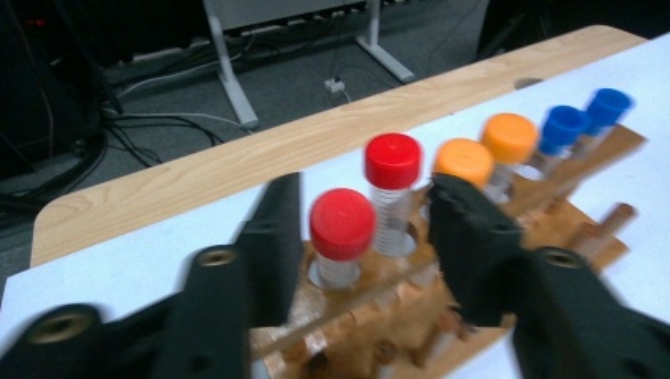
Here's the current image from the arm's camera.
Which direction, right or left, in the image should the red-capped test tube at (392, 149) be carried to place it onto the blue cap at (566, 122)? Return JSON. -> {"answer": "right"}
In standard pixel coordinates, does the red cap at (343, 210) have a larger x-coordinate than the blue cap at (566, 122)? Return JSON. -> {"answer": "no"}
